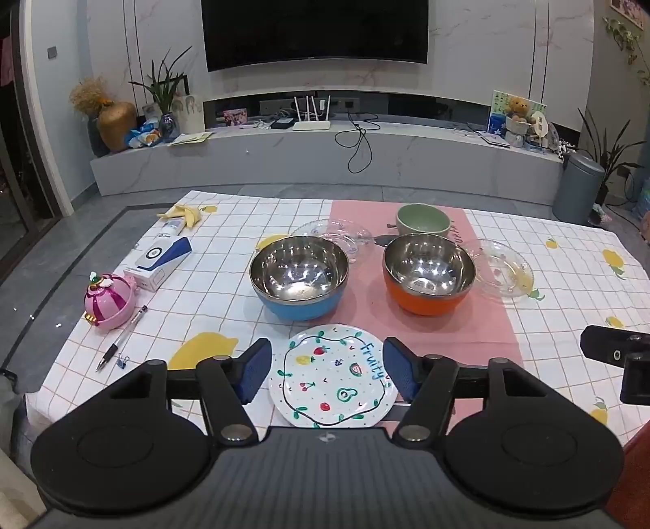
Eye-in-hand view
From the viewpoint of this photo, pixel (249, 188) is 165.7 centimetres away.
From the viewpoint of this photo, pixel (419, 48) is 120.8 centimetres away.
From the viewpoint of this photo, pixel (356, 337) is 37.5 centimetres away.
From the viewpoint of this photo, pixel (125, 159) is 164.0 centimetres away.
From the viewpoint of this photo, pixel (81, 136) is 158.7 centimetres away.
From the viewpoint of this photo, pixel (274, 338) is 38.9 centimetres away.
